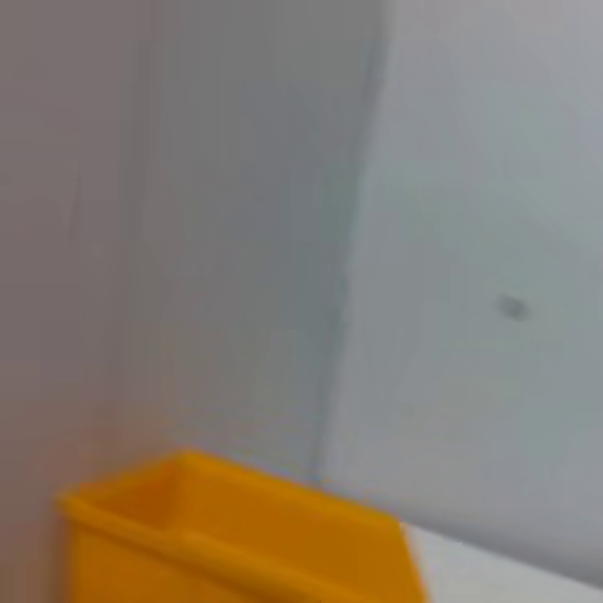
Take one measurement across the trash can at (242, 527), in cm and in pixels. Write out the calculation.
Physical size ~ 22.0 cm
Edges: (69, 527), (401, 527)
Size in pixels = 401 - 69 = 332 px
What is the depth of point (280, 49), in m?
0.66
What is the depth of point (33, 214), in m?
0.43
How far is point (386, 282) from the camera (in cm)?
89.1
